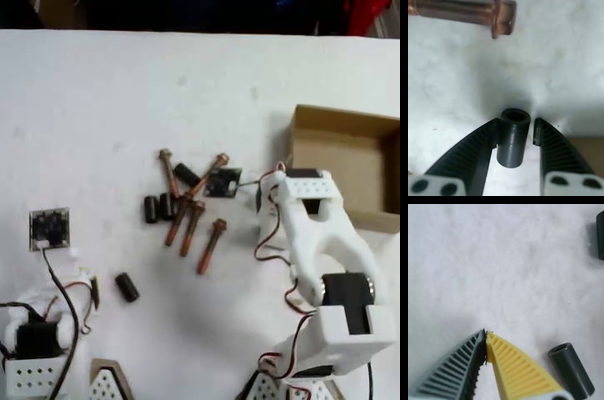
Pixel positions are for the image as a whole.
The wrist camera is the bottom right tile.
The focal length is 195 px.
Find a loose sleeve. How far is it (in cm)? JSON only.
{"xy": [571, 371], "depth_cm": 12.8}
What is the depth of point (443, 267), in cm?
14.9
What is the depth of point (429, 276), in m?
0.15
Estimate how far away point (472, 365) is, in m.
0.10
